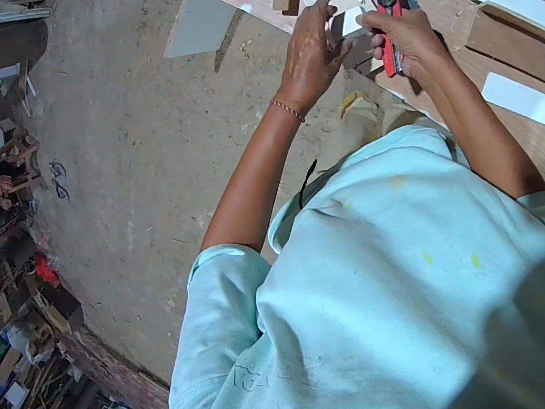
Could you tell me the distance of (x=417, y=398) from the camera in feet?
0.480

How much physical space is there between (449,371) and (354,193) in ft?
0.656

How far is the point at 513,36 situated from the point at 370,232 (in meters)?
0.340

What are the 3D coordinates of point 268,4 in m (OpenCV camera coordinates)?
(-0.022, -0.295, 0.420)

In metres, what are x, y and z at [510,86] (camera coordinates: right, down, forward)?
(0.325, -0.167, 0.340)

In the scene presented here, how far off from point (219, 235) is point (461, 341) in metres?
0.262

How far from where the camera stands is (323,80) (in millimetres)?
334

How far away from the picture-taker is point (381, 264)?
0.722 ft

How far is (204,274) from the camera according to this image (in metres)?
0.309

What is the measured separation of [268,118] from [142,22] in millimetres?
1445

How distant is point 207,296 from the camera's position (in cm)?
28.0

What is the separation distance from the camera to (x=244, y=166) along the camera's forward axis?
1.176ft

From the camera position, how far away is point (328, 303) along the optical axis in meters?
0.218

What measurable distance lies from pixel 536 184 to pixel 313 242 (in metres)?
0.232

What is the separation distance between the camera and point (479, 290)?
17.9cm

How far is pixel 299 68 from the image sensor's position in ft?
1.088

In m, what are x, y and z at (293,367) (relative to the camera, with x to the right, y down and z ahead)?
(0.008, 0.104, 0.189)

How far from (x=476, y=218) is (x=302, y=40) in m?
0.250
